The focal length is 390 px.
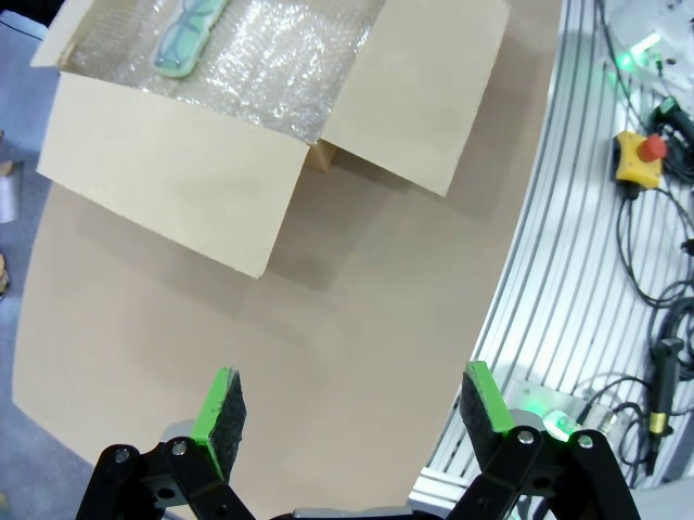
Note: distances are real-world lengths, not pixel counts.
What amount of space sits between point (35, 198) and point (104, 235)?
1.29 meters

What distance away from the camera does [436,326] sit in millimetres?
406

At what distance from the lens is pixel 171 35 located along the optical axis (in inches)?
15.84

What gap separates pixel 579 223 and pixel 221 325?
53.6cm

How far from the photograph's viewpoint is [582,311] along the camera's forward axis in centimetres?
53.5

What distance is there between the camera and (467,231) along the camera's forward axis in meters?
0.41

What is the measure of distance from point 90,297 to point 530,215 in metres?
0.63

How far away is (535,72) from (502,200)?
0.590 feet

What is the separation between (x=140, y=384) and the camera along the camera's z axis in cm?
42.2

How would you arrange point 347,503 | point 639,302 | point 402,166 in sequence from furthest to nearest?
point 639,302, point 347,503, point 402,166

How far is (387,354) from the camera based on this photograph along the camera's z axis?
40.8cm

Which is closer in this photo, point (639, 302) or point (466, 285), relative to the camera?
point (466, 285)

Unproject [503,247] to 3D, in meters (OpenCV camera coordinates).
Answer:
(0.171, -0.020, 0.406)

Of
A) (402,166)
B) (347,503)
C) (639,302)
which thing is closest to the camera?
(402,166)

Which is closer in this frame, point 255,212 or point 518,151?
point 255,212

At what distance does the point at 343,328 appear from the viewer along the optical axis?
0.41m

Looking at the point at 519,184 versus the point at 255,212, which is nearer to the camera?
the point at 255,212

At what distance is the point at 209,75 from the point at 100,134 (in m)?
0.15

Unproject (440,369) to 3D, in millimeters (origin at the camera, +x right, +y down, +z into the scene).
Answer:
(101, 112, 404)

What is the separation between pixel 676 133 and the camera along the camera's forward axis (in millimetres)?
518

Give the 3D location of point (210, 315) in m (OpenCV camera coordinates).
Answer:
(-0.151, 0.056, 0.420)

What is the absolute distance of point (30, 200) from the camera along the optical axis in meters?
1.24

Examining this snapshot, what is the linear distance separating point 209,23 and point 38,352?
0.51m
